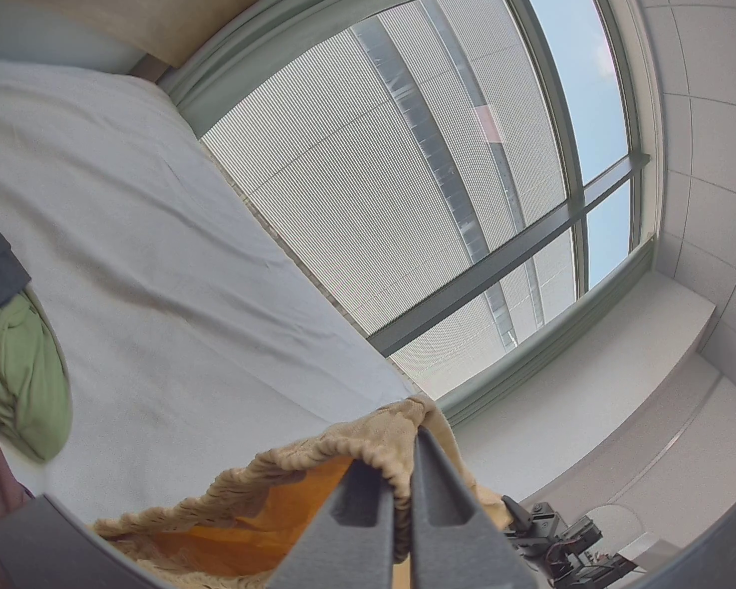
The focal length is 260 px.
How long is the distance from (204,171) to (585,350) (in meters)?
2.713

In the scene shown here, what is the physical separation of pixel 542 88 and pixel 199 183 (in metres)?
1.712

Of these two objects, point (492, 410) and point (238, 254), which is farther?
point (492, 410)

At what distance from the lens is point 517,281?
151.2 cm

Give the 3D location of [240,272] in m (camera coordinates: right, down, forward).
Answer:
(-0.315, -0.054, 0.609)

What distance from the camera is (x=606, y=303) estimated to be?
5.650ft

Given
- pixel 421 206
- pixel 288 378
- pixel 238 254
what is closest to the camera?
pixel 288 378

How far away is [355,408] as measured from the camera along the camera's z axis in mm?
717

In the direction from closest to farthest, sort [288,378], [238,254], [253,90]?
1. [288,378]
2. [238,254]
3. [253,90]

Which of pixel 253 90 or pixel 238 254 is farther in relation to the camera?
pixel 253 90

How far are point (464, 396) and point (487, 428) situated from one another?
16.71 inches

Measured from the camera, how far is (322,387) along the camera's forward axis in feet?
2.081

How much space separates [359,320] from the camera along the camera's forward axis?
1477mm

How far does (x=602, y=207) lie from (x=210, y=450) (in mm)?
2492

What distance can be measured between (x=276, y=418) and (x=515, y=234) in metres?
1.614

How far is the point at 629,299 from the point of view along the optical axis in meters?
1.714

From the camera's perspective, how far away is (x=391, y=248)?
1305 mm

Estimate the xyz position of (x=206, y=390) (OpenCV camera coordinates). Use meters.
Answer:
(-0.232, 0.135, 0.328)

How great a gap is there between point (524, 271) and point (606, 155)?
3.940ft

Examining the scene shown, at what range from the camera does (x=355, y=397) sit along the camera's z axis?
768 mm

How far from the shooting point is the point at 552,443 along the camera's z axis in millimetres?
1446

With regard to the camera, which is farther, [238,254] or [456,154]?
[456,154]

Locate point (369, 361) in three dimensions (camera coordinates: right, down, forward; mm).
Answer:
(4, 304, 1159)
